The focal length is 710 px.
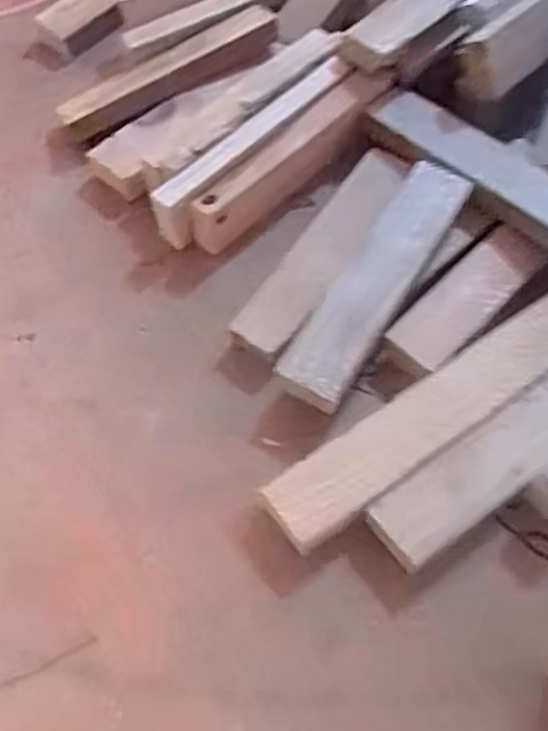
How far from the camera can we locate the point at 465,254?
0.41 meters

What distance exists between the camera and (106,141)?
46.4 centimetres

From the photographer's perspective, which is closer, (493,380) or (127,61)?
(493,380)

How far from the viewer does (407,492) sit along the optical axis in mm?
337

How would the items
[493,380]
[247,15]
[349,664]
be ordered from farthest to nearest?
1. [247,15]
2. [493,380]
3. [349,664]

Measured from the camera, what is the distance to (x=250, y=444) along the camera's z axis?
37.7 cm

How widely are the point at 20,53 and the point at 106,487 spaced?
0.36m

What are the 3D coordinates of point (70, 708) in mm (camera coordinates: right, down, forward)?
(-92, 155, 320)

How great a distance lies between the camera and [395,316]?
38.1 cm

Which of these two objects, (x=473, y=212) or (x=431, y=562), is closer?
(x=431, y=562)

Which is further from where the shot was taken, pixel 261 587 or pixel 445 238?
pixel 445 238

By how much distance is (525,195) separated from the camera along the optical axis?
41.0 centimetres

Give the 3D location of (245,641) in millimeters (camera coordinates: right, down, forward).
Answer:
(-13, 129, 329)

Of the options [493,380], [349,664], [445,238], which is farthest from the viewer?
[445,238]

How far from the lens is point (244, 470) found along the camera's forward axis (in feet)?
1.22

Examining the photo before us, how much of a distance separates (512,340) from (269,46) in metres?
0.26

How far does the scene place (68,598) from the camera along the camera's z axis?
0.34 meters

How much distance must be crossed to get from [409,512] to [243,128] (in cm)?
24.9

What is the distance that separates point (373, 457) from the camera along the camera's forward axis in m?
0.35

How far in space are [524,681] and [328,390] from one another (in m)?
0.16

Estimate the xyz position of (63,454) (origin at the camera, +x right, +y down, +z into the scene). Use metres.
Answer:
(-0.112, 0.047, 0.381)

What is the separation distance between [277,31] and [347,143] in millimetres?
104

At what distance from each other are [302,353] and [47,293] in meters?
0.17
